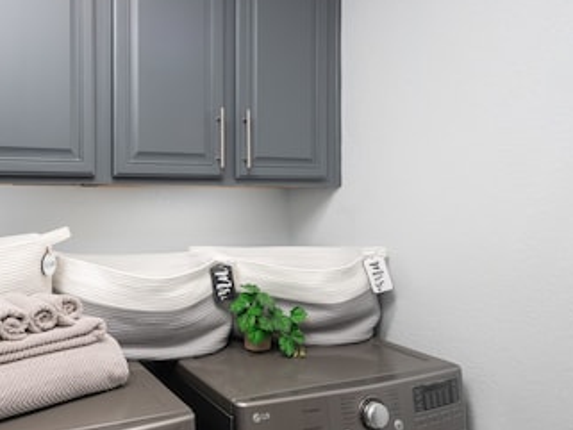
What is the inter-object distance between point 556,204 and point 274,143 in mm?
839

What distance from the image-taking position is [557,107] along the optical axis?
1345 mm

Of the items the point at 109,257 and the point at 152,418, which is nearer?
the point at 152,418

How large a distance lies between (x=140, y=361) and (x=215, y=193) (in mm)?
810

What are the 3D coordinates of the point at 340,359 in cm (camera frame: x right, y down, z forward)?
(14, 40, 151)

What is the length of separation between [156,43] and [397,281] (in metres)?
1.02

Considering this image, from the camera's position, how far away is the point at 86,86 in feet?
4.90

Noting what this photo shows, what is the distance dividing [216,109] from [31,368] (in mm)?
995

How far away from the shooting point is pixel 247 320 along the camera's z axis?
1.47 metres

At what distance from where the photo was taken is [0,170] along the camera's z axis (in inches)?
53.2

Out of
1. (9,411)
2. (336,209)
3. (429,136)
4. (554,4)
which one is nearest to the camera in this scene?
(9,411)

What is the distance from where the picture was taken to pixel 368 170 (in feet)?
6.11

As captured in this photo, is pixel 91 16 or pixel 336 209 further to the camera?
pixel 336 209

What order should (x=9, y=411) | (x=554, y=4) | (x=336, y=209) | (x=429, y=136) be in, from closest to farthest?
(x=9, y=411)
(x=554, y=4)
(x=429, y=136)
(x=336, y=209)

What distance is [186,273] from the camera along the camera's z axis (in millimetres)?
1433

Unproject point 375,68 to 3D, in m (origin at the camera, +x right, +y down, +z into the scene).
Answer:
(0.27, -0.46, 1.84)

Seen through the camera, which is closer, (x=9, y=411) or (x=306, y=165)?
(x=9, y=411)

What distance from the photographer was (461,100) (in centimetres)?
157

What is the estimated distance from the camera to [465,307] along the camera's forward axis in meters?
1.53

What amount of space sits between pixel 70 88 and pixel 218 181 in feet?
1.69

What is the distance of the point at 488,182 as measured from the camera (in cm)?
148

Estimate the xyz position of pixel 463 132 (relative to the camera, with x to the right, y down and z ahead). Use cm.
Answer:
(46, -21, 156)

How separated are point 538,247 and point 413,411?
48 centimetres
